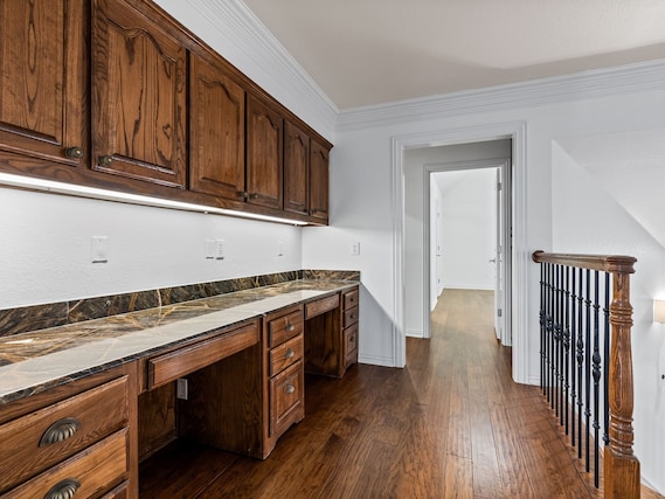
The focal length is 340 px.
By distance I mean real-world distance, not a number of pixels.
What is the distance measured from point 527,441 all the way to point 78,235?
2.54 meters

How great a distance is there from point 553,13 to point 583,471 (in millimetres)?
2482

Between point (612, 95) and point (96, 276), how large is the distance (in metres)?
3.70

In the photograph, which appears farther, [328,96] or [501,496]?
[328,96]

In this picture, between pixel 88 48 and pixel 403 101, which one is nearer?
pixel 88 48

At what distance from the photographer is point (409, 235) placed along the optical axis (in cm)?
438

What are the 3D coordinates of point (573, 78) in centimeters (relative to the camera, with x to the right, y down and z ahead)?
(192, -136, 270)

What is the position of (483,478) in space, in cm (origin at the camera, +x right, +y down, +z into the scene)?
(73, 110, 163)

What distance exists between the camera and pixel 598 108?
8.85 feet

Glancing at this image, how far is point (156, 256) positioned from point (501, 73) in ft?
9.20

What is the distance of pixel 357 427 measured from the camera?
2108 mm

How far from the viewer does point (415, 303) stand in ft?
14.1

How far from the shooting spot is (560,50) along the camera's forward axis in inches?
92.9

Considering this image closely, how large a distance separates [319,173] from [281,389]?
196 cm

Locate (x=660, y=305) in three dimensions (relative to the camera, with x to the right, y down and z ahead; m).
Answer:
(2.46, 0.42, 2.54)

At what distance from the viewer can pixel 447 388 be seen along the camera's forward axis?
8.84ft

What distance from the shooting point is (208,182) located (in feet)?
5.86

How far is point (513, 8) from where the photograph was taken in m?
1.93

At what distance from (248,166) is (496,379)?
2.62m

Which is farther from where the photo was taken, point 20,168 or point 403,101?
point 403,101

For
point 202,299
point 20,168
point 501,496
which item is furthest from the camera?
point 202,299

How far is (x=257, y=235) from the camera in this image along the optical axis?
2701mm

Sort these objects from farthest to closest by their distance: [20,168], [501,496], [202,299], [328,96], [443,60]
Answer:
1. [328,96]
2. [443,60]
3. [202,299]
4. [501,496]
5. [20,168]
